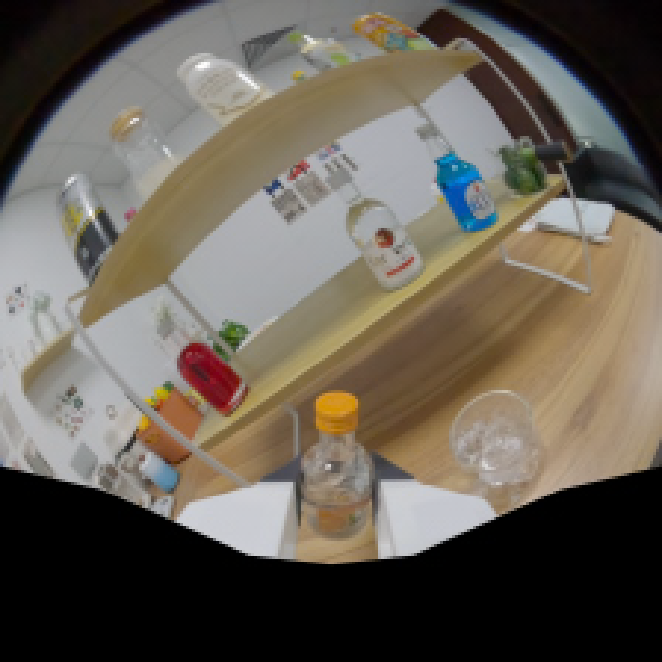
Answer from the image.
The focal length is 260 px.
Work out how far the yellow cap seen at (x=338, y=412) is from the camera's viewpoint. [mm] A rough figure will do.
approx. 87 millimeters
How much distance separates the camera from the wooden counter seen at (x=489, y=356), in mm? A rough figure will do.
approx. 275 millimeters
distance from camera to the label seen at (x=382, y=243), in mm? A rough figure will do.
approx. 171 millimeters
Where along the depth axis is the point at (x=353, y=279), counting from the camera, in mm? A rough figure will do.
approx. 285 millimeters
For this image, is the point at (x=477, y=323) less than 100 millimeters away from the camera?
no
How far is the wooden counter seen at (x=489, y=356) from the label seen at (x=382, y=243), in mm? A rough figure will do.
approx. 210 millimeters
Report the depth value at the point at (x=279, y=421). [mm] A rough figure will do.
approx. 470 millimeters
ok so the point at (x=305, y=332) and the point at (x=231, y=285), which one is further away from the camera in this shot
the point at (x=231, y=285)
